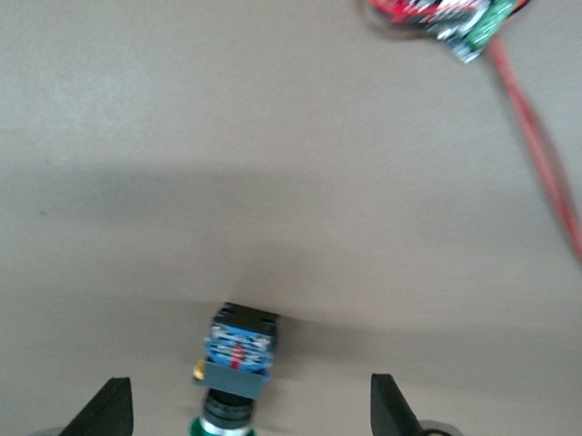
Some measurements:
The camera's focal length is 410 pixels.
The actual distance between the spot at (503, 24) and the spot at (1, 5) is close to 25.8 cm.
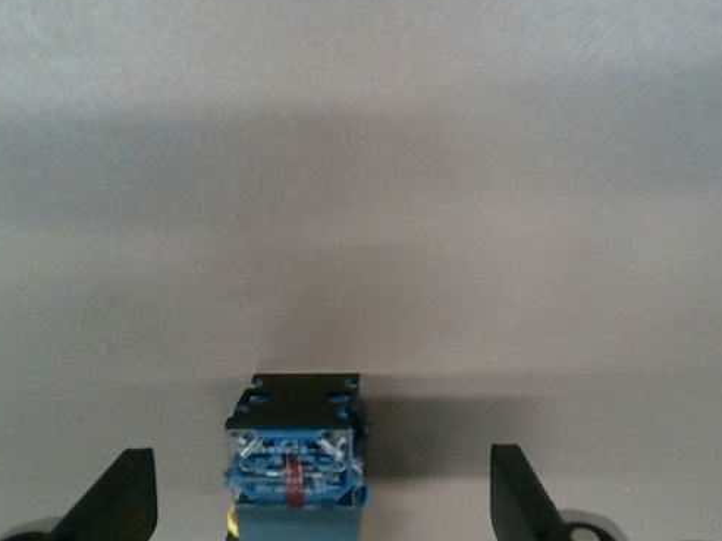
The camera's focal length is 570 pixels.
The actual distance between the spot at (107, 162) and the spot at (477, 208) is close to 10.1 cm.
